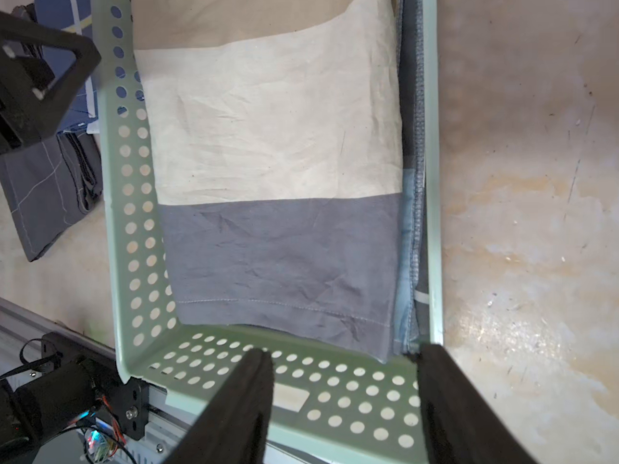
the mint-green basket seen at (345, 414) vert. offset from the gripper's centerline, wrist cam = Down 119mm.
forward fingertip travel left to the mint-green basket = 60mm.
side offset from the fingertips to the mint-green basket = Right 4mm.
